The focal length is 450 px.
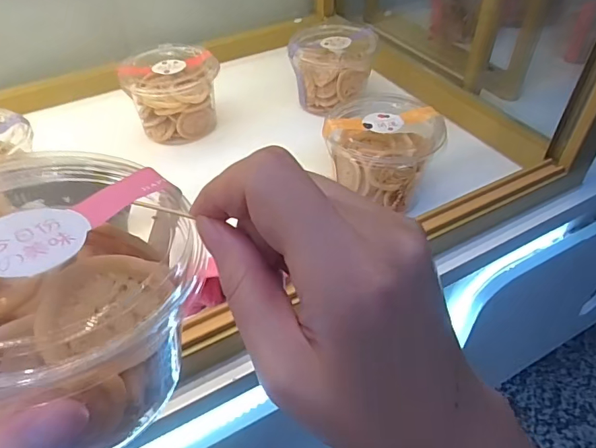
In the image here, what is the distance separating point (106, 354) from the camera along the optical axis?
0.157 m

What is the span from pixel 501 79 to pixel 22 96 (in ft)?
2.199

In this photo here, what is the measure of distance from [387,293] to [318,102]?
1.702 feet

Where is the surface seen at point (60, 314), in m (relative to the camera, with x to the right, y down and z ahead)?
(-0.081, 0.031, 0.154)

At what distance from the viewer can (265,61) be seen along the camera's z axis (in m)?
0.701

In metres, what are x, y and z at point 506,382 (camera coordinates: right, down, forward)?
(0.438, 0.332, 0.962)

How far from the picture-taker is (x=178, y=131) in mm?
562

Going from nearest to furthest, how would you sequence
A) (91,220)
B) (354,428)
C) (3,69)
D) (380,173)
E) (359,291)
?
(359,291) < (354,428) < (91,220) < (380,173) < (3,69)

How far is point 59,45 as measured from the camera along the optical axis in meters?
0.806

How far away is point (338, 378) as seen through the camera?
0.446 feet

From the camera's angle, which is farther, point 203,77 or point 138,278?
point 203,77

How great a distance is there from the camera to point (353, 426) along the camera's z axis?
14.2cm

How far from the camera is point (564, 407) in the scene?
0.943 m

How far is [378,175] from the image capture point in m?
0.432

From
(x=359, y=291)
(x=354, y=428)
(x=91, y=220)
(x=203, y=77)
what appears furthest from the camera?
(x=203, y=77)

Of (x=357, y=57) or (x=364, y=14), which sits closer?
(x=357, y=57)

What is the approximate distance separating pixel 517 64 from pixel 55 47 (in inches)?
30.09

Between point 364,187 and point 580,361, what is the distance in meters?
0.869

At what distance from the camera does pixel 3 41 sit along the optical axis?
77.7cm

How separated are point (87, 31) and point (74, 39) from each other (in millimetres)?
29

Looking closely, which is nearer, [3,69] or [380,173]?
[380,173]

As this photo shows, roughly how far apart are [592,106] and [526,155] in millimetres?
82

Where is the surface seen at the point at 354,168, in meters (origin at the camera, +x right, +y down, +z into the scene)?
(0.055, -0.054, 0.440)
